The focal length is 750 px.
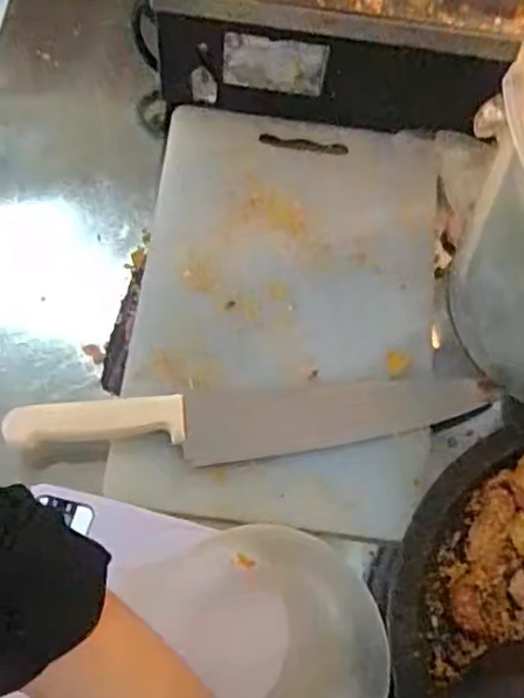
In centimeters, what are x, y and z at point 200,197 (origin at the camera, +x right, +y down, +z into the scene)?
(-5.1, -12.3, 62.4)

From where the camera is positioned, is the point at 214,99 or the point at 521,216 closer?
the point at 521,216

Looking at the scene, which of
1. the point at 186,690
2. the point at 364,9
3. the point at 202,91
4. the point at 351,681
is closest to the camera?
the point at 186,690

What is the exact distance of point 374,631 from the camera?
0.45 m

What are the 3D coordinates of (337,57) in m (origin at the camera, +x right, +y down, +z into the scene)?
(0.057, -0.223, 0.600)

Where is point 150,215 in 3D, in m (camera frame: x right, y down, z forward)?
(-0.093, -0.109, 0.626)

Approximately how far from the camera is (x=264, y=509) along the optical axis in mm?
521

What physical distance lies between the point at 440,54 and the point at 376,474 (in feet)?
1.06

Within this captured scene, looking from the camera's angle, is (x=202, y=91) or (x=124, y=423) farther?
(x=202, y=91)

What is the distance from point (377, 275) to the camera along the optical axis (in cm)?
60.3

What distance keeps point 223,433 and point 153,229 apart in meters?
0.20

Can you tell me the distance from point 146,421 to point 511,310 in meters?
0.26

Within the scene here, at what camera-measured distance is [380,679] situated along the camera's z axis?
0.44m

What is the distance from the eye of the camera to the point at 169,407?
0.52m

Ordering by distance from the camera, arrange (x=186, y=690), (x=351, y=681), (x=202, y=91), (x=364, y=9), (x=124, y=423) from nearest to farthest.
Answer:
(x=186, y=690) → (x=351, y=681) → (x=124, y=423) → (x=364, y=9) → (x=202, y=91)

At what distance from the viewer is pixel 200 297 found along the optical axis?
0.59 metres

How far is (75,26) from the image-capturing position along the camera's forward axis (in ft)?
2.19

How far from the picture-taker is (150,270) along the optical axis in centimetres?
60.5

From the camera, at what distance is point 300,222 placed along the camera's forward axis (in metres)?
0.62

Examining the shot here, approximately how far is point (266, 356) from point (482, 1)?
295 mm

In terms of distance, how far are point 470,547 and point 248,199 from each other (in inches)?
12.67

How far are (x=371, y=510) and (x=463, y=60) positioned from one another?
0.35 meters

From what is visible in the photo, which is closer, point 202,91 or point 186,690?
point 186,690
